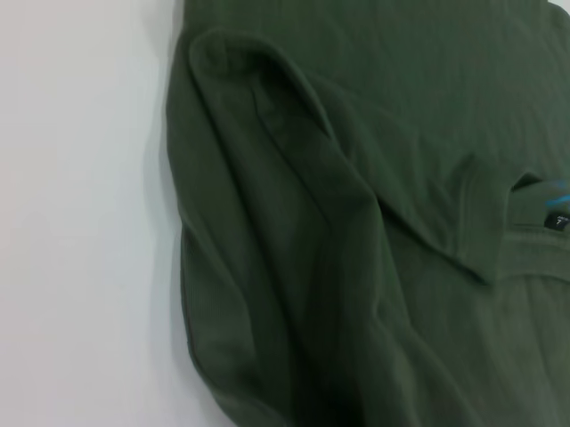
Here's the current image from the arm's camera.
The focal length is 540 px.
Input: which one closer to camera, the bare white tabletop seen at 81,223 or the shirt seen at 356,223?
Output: the bare white tabletop
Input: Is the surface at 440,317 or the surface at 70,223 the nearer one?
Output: the surface at 70,223
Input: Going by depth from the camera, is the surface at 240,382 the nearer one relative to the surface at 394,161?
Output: yes
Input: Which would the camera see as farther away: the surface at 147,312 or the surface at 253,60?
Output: the surface at 253,60
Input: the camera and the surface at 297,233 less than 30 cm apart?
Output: yes
